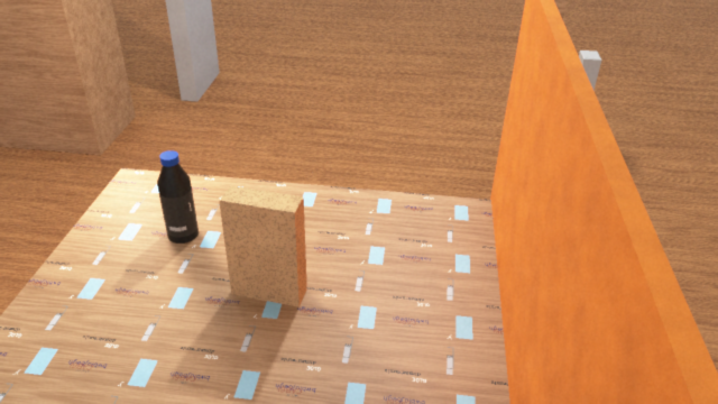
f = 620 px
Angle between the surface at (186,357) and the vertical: 90°
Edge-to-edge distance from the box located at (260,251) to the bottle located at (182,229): 141 mm
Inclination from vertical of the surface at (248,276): 0°
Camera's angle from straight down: 55°
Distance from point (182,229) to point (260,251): 228 mm
